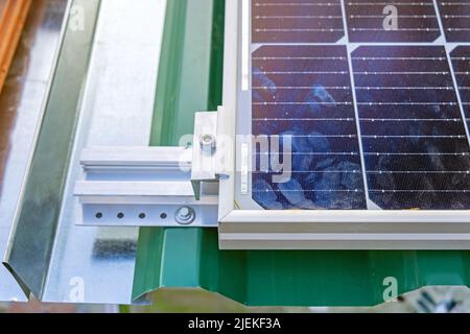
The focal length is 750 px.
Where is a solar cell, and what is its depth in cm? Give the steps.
Position in the image: (310, 126)
Edges: (294, 47), (323, 208)
Size in the image = √((323 − 294)² + (208 − 47)²) = 164 px
True size ≈ 13.3 cm
Depth = focal length × true size / size in the image = 750 × 13.3 / 164 = 60.8 cm
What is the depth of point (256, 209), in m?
0.571
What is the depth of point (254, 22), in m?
0.663
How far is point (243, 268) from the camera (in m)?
0.616
